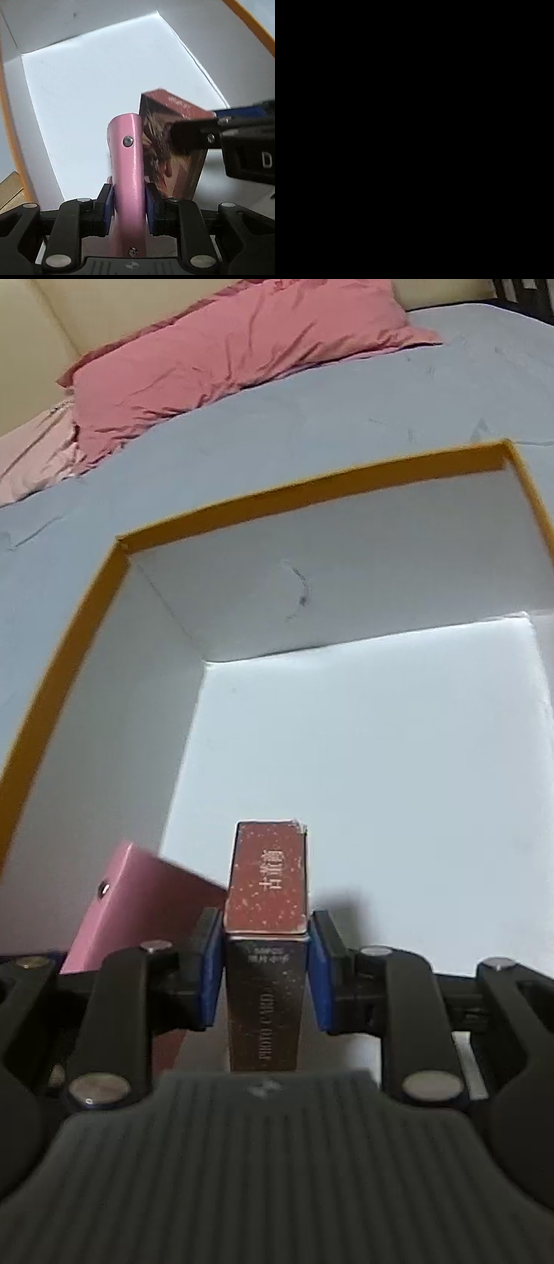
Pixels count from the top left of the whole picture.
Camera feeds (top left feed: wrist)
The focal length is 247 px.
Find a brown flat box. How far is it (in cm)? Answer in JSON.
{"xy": [1, 200], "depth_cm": 16.4}
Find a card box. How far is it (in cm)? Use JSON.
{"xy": [173, 155], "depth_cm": 15.7}
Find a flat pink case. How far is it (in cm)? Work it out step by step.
Location: (127, 161)
Opposite edges: (113, 185), (144, 185)
Span in the image = 144 − 113 = 31 px
Real span ≈ 1.7 cm
Depth = focal length × real span ÷ span in the image = 247 × 1.7 ÷ 31 = 13.5 cm
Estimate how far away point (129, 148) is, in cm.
13.6
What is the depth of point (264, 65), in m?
0.196
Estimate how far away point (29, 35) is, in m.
0.268
